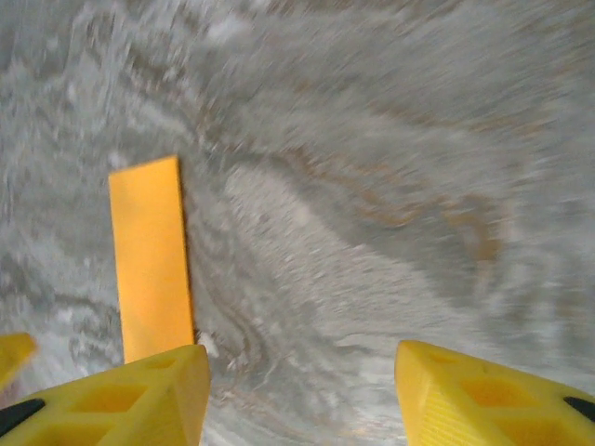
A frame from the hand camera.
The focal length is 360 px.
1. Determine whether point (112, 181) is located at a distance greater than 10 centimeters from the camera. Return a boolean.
True
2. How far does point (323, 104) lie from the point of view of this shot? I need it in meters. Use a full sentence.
Along the camera's viewing axis, point (323, 104) is 0.199 meters out.
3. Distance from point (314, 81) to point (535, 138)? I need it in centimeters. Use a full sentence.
Taking depth into account, point (535, 138) and point (314, 81) are 11.3 centimeters apart.
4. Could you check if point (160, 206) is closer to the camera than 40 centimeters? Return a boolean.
True
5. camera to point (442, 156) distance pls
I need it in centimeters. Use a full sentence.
Point (442, 156) is at a depth of 16.6 centimeters.
